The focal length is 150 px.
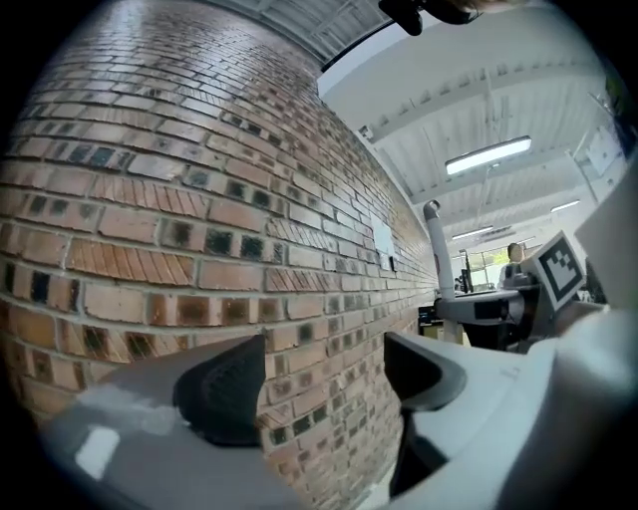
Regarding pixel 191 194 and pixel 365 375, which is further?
pixel 365 375

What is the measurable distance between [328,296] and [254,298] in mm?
205

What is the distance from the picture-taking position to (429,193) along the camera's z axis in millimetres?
2152

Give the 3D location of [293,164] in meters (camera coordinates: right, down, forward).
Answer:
(-0.095, -0.298, 0.424)

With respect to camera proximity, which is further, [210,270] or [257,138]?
[257,138]

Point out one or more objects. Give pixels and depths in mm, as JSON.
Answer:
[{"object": "wall", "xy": [199, 199], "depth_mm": 224}]

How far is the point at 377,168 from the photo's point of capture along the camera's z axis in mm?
1153

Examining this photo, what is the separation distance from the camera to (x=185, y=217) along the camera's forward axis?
203 mm

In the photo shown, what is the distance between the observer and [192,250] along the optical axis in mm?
206

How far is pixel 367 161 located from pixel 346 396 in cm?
134.9

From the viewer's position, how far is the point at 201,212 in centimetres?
22.5

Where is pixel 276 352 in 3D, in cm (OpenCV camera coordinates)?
(-9.6, 18.9, 27.0)

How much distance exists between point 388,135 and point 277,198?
5.162 feet

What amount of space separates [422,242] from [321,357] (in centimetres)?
230.6

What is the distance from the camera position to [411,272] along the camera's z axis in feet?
3.741

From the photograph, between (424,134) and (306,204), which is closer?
(306,204)

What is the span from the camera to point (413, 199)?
234.7 centimetres

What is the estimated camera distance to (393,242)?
3.065 feet
